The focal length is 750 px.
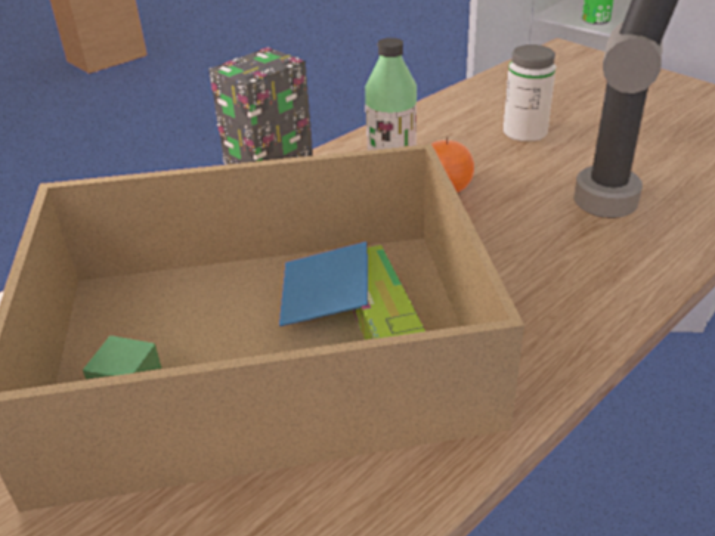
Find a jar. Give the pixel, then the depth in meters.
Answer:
(529, 92), 1.002 meters

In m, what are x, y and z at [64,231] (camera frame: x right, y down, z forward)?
(-0.301, -0.038, 0.791)

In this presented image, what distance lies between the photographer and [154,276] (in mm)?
830

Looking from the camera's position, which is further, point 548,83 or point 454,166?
point 548,83

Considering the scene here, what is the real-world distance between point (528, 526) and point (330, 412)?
3.250ft

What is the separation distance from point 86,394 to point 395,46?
1.726 feet

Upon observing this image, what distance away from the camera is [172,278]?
2.712 feet

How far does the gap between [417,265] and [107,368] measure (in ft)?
1.119

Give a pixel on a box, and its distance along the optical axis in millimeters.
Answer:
(262,107), 861 millimeters

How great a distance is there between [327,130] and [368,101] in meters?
1.915

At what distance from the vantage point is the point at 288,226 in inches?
32.71

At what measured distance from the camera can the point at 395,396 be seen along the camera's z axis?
593 mm

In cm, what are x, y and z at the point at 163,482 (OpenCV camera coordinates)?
(-15.4, 17.0, 60.7)

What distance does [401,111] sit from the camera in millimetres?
894

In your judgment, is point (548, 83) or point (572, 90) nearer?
point (548, 83)

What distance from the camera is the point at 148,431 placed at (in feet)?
1.874

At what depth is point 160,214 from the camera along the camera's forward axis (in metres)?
0.797

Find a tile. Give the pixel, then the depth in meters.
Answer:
(325, 284), 0.755 meters

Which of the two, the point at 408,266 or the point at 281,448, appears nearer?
the point at 281,448

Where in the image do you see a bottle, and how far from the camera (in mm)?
[390,99], 883 mm

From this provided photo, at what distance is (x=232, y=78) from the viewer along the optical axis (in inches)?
33.26
